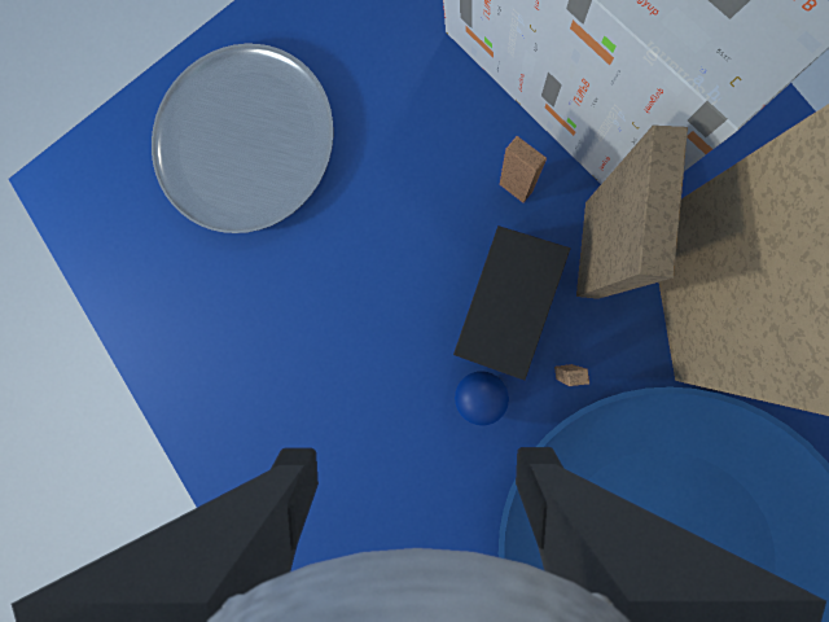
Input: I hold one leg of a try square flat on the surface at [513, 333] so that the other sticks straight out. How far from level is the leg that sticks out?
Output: 90 deg.
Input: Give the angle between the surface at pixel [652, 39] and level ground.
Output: 1 deg.
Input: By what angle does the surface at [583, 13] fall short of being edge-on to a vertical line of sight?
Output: 0 deg.
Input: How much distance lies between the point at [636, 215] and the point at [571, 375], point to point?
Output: 12.4cm.
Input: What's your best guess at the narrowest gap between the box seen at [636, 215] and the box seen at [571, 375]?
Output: 5.6cm.
